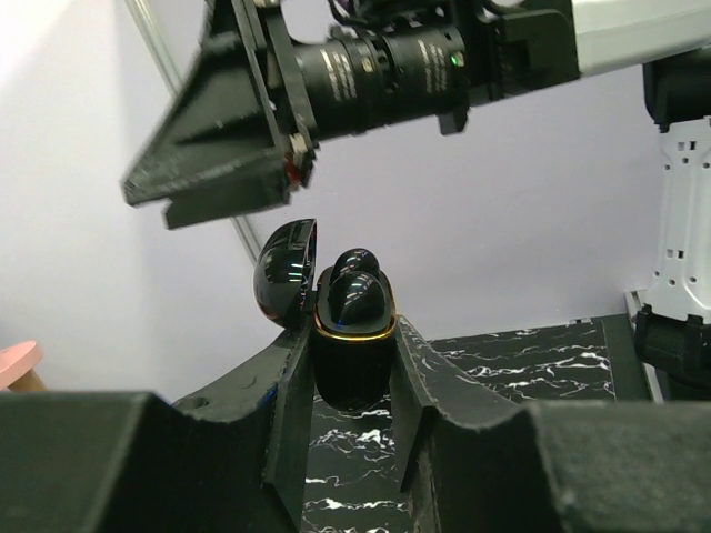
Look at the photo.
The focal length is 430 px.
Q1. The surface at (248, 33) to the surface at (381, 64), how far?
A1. around 0.080 m

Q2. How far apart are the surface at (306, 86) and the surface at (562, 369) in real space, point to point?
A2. around 0.599 m

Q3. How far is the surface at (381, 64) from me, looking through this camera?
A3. around 0.249 m

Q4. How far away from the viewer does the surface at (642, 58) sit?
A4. around 0.335 m

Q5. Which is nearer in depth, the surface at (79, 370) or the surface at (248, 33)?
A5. the surface at (248, 33)

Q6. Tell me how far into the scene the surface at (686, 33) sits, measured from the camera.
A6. around 0.348 m

